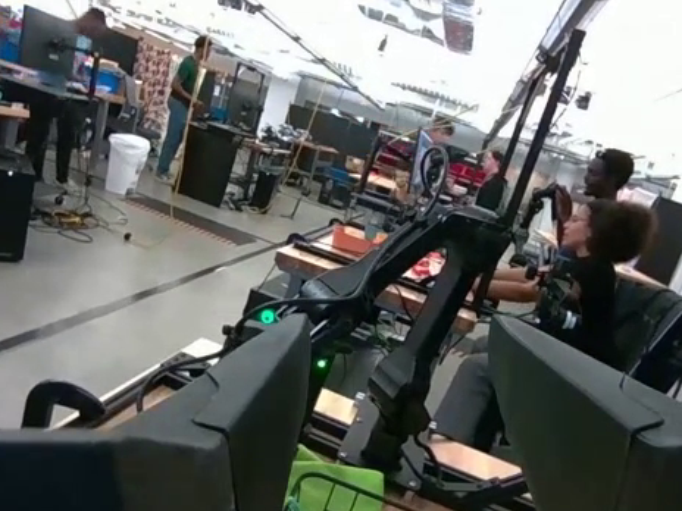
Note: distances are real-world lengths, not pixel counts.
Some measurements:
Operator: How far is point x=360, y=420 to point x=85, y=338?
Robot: 2.18 m
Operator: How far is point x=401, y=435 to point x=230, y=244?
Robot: 4.34 m
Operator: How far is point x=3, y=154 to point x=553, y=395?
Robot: 3.89 m
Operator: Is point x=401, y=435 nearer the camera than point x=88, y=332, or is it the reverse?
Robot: Point x=401, y=435
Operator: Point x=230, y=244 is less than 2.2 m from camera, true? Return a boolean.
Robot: False
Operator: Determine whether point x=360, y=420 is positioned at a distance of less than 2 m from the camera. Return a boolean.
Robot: True
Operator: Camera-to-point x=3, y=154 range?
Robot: 3.18 m
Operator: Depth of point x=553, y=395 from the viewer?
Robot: 0.08 m
